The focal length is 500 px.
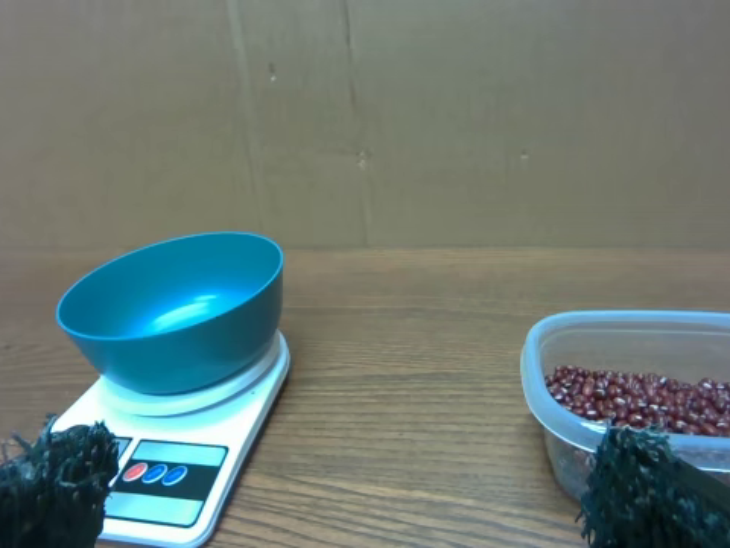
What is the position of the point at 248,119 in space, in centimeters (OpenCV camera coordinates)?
(-14.7, -19.5, 61.9)

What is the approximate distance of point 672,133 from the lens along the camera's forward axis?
0.518 metres

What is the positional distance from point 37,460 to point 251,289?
353 millimetres

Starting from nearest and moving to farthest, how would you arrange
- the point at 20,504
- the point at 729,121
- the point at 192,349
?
the point at 20,504, the point at 192,349, the point at 729,121

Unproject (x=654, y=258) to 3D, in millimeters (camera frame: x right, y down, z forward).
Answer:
(319, -18, 545)

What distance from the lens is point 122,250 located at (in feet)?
2.413

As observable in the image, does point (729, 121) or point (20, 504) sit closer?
point (20, 504)

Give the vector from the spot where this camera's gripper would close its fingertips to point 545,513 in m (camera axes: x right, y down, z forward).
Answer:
(0.104, 0.102, 0.187)

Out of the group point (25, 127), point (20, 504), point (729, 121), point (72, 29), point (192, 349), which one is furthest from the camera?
point (25, 127)

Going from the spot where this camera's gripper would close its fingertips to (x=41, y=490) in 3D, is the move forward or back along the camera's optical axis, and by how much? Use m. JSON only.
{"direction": "back", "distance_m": 0.021}

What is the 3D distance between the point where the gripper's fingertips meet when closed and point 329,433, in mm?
273

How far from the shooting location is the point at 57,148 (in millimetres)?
701

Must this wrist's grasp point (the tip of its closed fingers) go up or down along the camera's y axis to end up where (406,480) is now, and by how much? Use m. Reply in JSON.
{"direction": "down", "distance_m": 0.095}

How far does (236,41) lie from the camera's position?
58.2cm

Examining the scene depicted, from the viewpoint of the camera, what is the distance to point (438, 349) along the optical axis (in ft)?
1.424

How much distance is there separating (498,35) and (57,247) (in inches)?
28.08

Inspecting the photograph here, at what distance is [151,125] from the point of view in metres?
0.652

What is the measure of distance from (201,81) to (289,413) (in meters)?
0.444

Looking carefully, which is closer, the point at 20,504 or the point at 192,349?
the point at 20,504

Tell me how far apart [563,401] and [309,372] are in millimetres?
208

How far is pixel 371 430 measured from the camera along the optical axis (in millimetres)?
354

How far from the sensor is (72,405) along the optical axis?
0.409m

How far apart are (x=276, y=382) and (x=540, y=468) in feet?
0.643

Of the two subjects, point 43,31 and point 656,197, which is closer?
point 656,197

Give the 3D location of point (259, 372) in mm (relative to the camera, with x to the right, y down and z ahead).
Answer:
(-80, 74, 372)

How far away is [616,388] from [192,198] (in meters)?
0.577

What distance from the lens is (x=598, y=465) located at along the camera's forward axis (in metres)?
0.097
